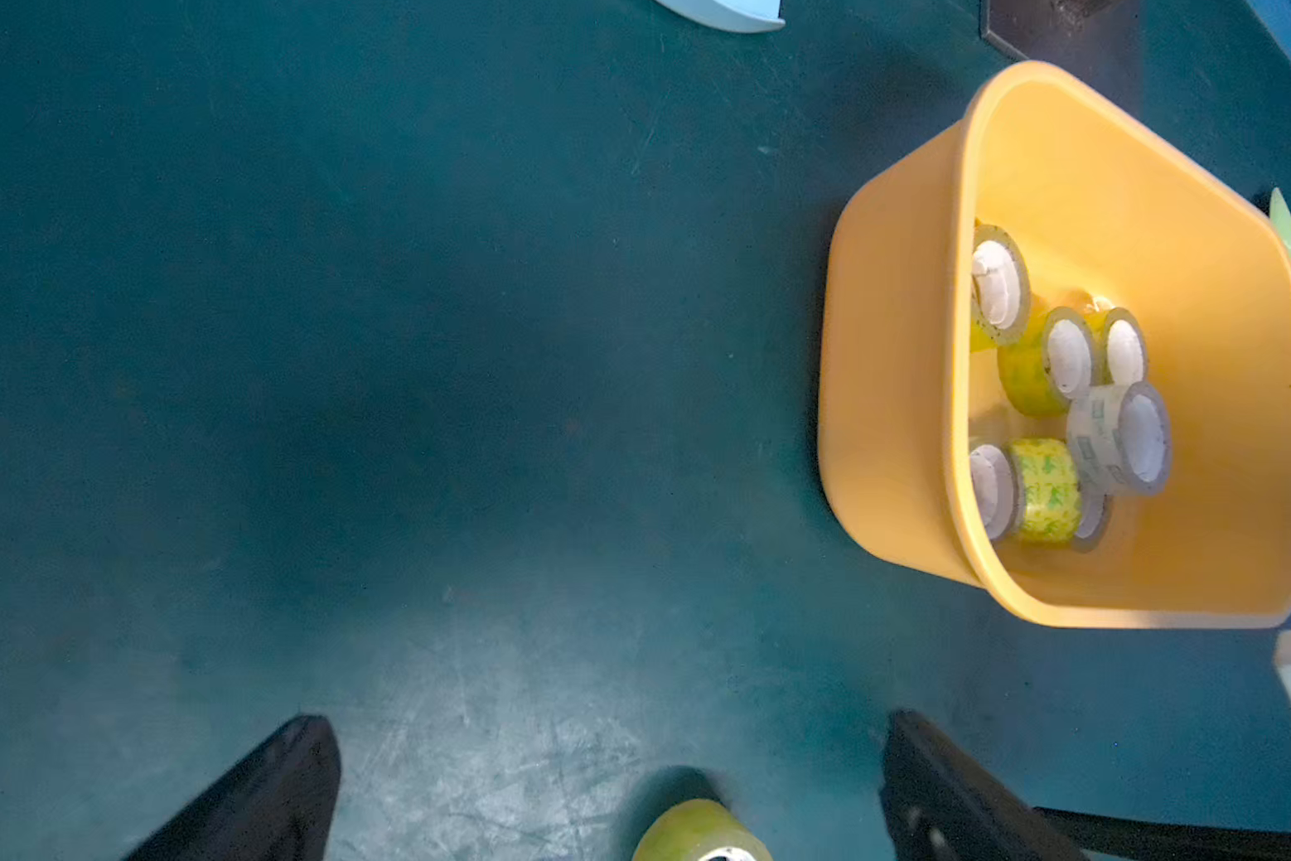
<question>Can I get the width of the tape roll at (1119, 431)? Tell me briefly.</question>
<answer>Around 4.4 cm, I'd say.</answer>
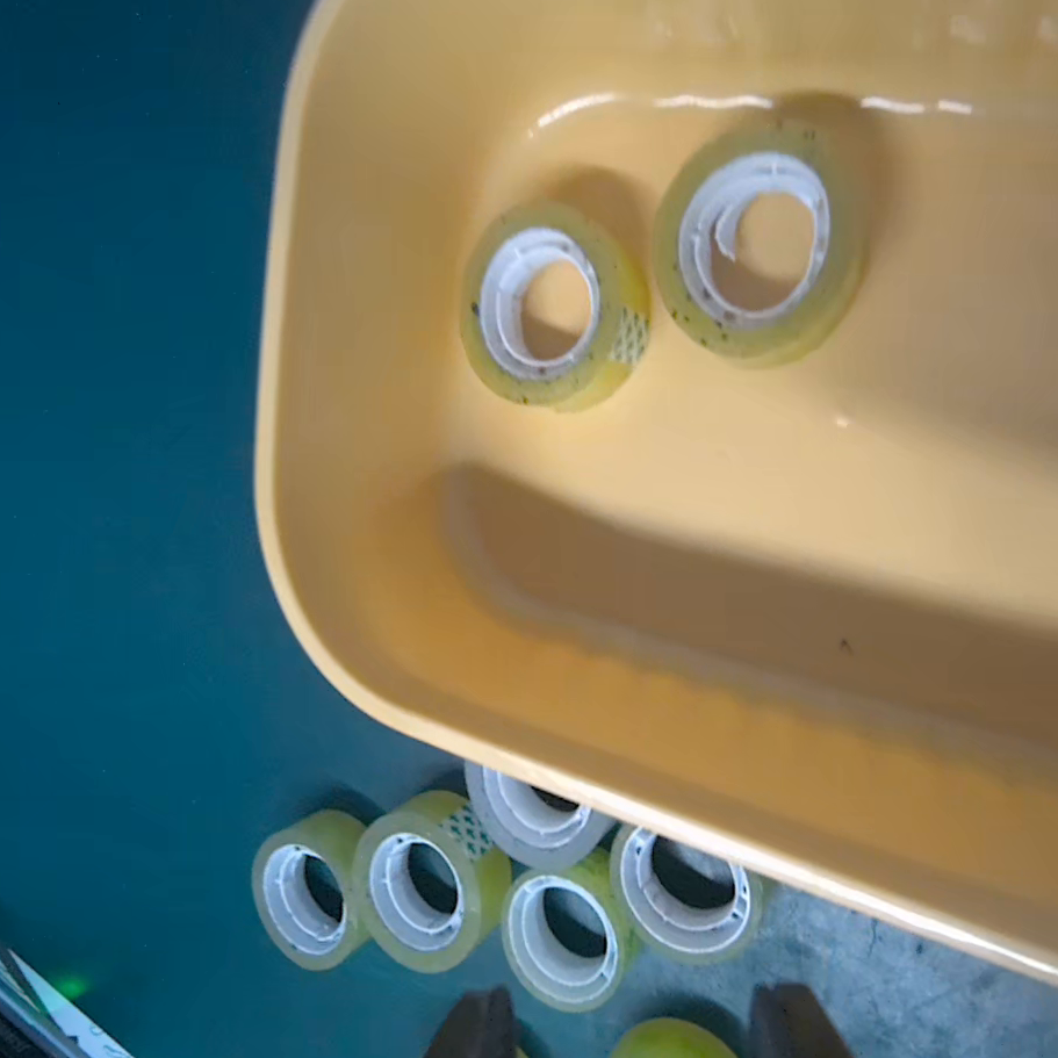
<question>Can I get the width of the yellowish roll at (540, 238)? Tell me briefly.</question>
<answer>Around 4.9 cm, I'd say.</answer>
